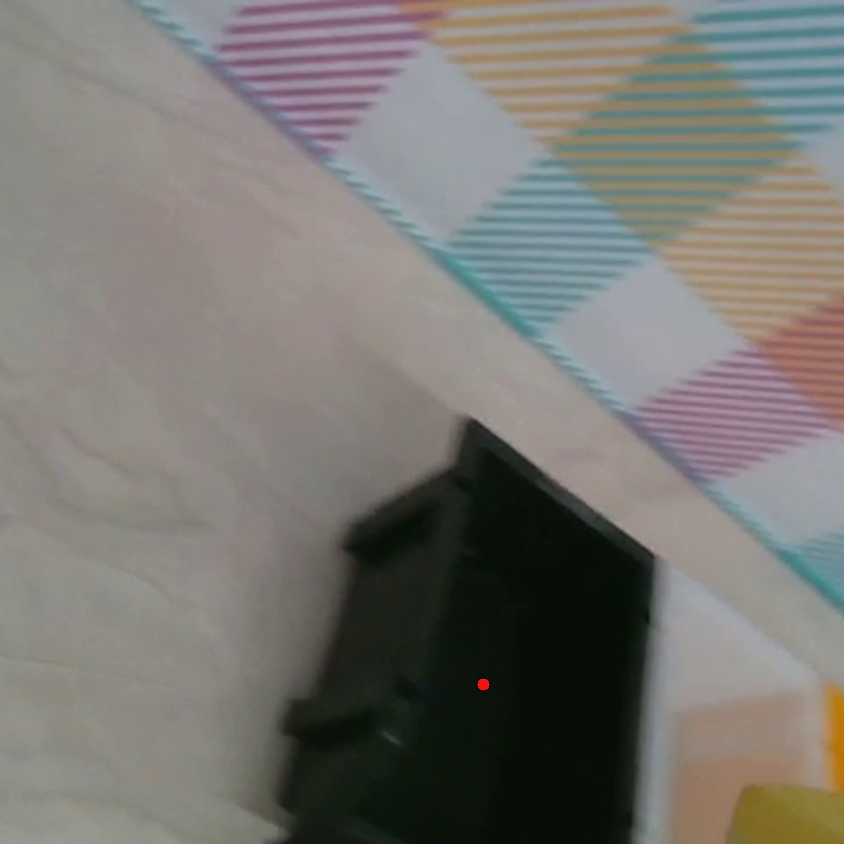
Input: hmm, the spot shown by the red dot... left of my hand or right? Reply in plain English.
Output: To grasp the spot shown by the red dot, the jaws have to slide right.
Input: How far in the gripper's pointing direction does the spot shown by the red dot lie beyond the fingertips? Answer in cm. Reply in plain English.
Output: Looking down the gripper's axis, the fingertips are behind the spot shown by the red dot by 25.2 cm.
